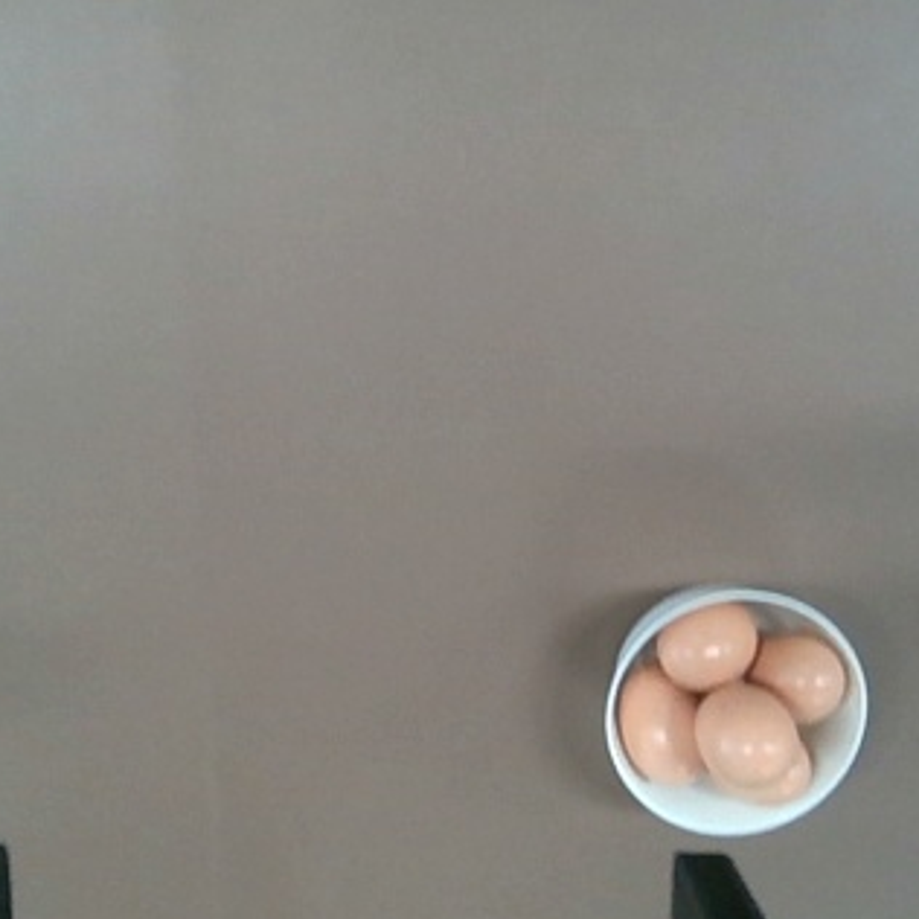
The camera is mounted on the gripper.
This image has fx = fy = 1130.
Would panning the wrist camera slightly right bring the egg at (705,649) nearer the image centre? Answer in JSON. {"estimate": "yes"}
If the wrist turned the camera away from the white bowl at (699,809), would it be turning left or right? Answer in JSON. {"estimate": "left"}
